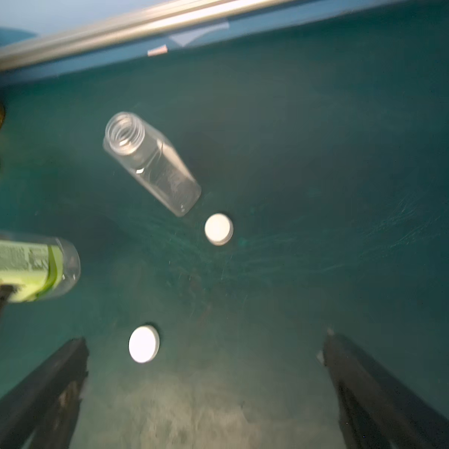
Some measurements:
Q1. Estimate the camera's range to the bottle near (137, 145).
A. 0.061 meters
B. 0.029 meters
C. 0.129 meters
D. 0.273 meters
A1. D

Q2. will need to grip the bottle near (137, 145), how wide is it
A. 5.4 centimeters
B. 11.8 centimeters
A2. A

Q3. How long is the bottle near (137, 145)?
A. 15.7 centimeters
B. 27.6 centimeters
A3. A

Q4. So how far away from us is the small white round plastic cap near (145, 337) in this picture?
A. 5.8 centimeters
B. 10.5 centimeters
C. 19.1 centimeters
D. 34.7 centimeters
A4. D

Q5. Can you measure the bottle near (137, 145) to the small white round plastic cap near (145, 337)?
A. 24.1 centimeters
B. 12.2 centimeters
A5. A

